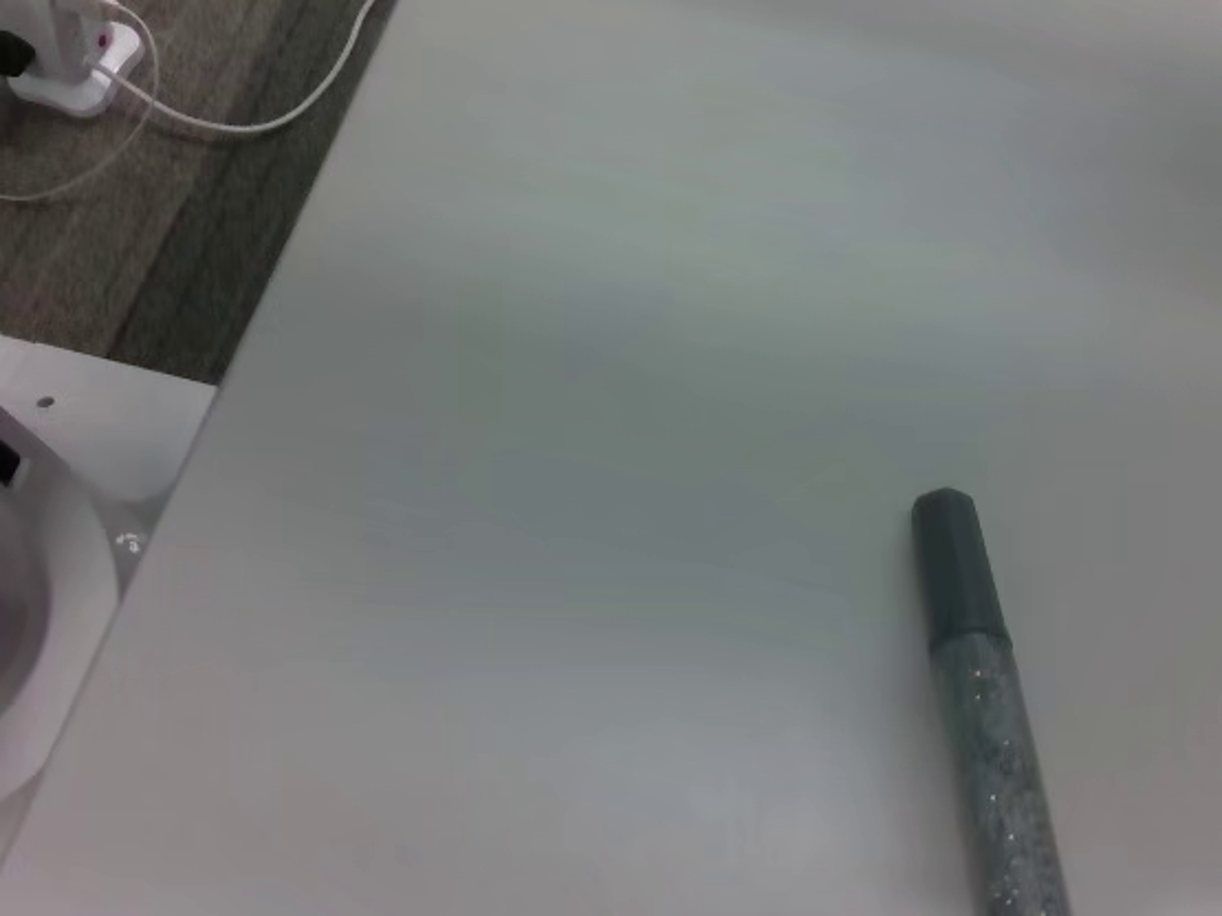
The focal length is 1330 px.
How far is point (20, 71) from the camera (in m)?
1.11
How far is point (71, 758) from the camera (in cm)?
23.5
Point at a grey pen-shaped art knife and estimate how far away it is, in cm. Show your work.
Location: (980, 718)
Edges: (942, 715), (1021, 698)
Apparent size = √((1021 − 942)² + (715 − 698)²) = 81 px
True size ≈ 1.4 cm
Distance from the camera = focal length × true size / apparent size = 1330 × 1.4 / 81 = 23.0 cm
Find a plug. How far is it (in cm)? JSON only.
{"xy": [56, 14], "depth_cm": 107.2}
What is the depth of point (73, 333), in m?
1.10
